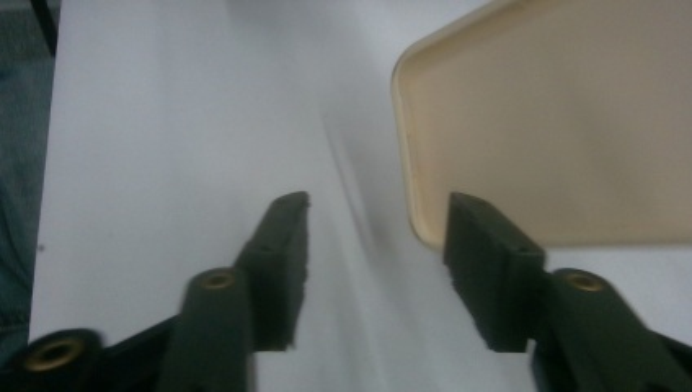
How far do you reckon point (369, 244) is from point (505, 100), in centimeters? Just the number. 8.9
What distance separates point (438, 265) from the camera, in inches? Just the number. 6.9
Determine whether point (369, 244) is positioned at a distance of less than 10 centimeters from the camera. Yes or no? no
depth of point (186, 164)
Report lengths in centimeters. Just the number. 18.3
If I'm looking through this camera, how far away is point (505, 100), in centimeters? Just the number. 12.9
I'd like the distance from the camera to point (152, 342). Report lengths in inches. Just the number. 2.5
